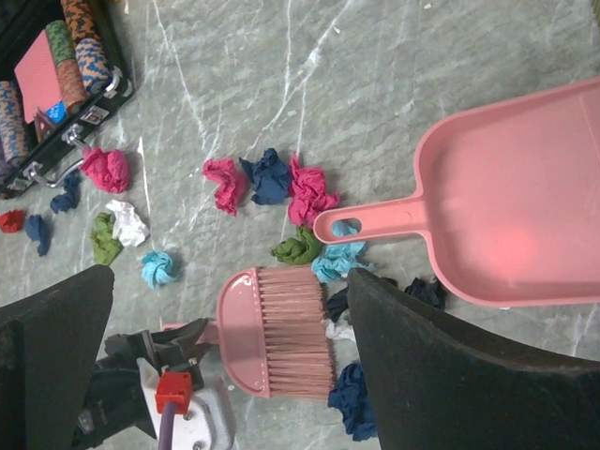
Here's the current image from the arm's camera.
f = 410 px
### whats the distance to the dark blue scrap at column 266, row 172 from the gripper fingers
I'd put it at 244mm.

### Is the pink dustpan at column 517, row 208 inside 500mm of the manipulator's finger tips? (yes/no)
yes

